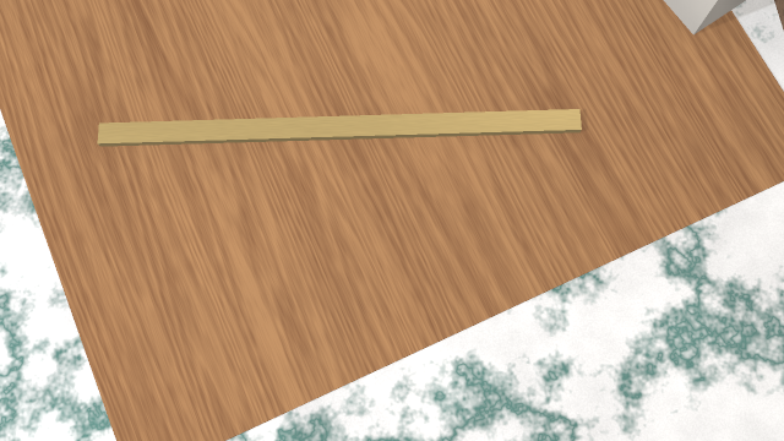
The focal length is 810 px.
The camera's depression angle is 75 degrees.
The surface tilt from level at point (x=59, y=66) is 0 degrees.
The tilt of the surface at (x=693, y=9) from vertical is 0 degrees.
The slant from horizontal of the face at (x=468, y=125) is 0 degrees.
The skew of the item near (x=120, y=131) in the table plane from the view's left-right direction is 1 degree.
